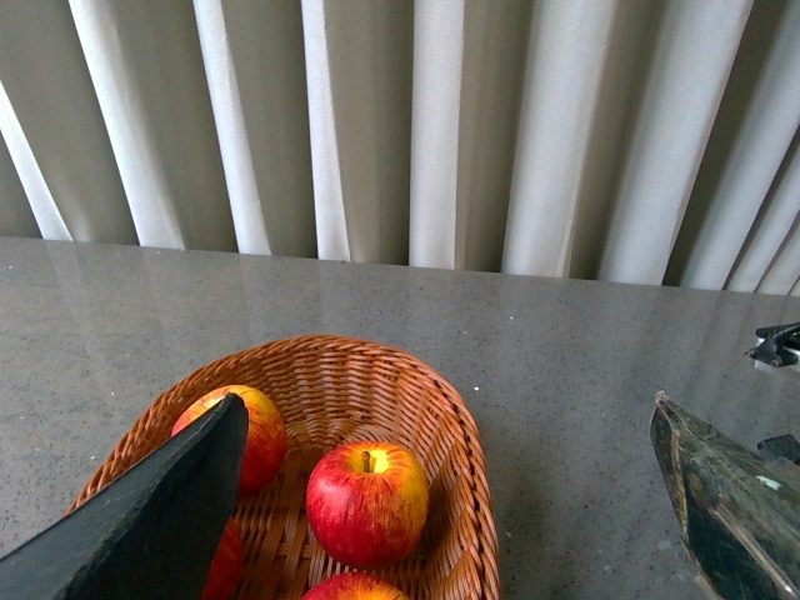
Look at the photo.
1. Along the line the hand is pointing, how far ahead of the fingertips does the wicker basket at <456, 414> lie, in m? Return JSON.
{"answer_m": 0.178}
